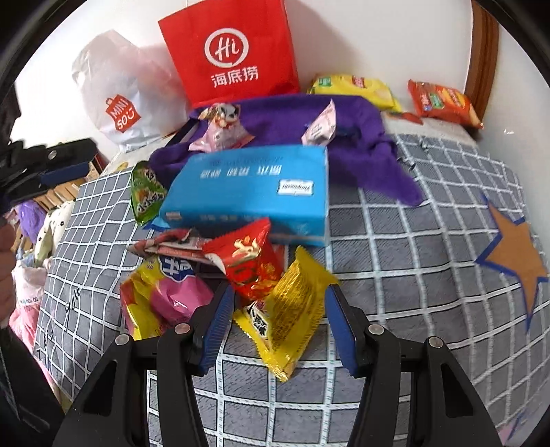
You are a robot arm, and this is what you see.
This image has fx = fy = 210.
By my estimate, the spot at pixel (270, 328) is 123 millimetres from the camera.
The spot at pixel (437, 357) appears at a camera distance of 51 millimetres.
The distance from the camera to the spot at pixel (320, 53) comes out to 334 millimetres.
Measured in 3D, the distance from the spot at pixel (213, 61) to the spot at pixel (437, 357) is 473 millimetres.
